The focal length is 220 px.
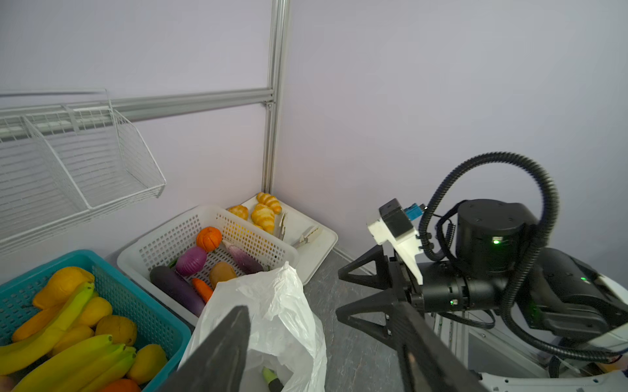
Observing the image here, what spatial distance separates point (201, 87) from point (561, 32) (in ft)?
2.481

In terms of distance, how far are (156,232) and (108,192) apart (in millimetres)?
131

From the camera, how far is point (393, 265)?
0.934 ft

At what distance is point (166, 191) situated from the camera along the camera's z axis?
597 millimetres

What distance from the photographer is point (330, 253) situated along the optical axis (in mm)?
760

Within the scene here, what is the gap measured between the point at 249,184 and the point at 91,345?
23.24 inches

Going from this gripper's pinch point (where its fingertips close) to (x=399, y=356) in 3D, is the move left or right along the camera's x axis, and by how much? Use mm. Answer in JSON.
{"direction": "right", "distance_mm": 34}

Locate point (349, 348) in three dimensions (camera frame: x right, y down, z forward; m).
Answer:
(0.076, 0.352, 0.532)

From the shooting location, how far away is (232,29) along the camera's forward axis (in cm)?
56.6

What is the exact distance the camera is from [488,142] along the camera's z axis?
1.679 ft

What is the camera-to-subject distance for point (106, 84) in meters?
0.407

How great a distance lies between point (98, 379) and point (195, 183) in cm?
43.3

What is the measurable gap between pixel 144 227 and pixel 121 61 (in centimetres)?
37.0

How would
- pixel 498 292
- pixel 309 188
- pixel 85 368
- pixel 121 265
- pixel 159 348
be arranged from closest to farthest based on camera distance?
1. pixel 498 292
2. pixel 85 368
3. pixel 159 348
4. pixel 121 265
5. pixel 309 188

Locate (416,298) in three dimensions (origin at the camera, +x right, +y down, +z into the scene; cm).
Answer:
(10.5, 10.5, 23.5)

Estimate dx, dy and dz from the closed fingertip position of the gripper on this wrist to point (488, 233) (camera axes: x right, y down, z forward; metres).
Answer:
(0.168, -0.014, 0.123)

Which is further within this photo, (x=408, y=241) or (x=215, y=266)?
(x=215, y=266)

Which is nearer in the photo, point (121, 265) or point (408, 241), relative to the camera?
point (408, 241)

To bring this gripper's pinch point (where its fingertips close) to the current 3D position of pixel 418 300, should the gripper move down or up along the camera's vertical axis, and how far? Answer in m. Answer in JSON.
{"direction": "down", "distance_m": 0.056}

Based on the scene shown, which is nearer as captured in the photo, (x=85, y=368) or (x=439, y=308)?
(x=439, y=308)

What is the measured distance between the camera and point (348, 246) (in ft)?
2.695

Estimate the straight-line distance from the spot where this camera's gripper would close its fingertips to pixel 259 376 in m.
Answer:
0.488

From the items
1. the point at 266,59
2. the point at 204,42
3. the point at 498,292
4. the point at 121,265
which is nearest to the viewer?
the point at 498,292

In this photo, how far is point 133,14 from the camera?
15.93 inches

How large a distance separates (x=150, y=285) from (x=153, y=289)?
1.2 centimetres

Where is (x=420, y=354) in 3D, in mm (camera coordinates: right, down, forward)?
(33, 49, 71)

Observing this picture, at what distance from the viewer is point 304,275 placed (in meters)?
0.659
